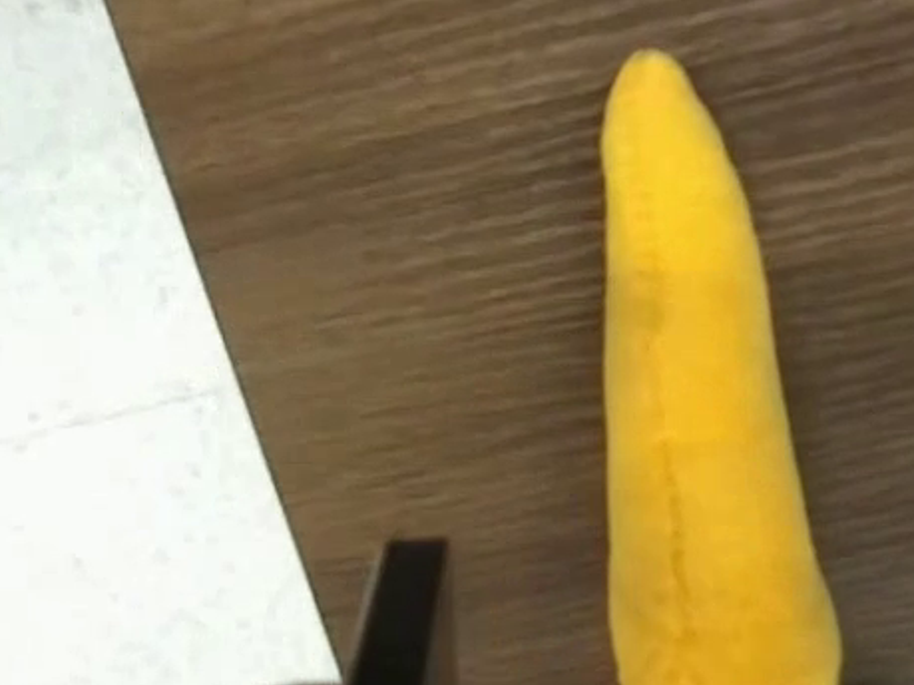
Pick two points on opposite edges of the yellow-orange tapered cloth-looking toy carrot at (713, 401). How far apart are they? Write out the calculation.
Actual size ≈ 2.6 cm
Opposite edges: (607, 423), (781, 387)
Size in pixels = √((781 - 607)² + (423 - 387)²) = 178 px
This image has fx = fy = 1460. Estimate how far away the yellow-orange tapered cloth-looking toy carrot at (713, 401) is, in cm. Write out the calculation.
Depth = focal length × actual size / size in pixels = 1460 × 2.6 / 178 = 21.3 cm
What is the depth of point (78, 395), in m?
1.043
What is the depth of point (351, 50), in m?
0.245
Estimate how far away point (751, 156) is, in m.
0.243
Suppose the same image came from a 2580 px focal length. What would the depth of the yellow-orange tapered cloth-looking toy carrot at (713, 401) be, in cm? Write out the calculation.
Depth = focal length × actual size / size in pixels = 2580 × 2.6 / 178 = 37.7 cm
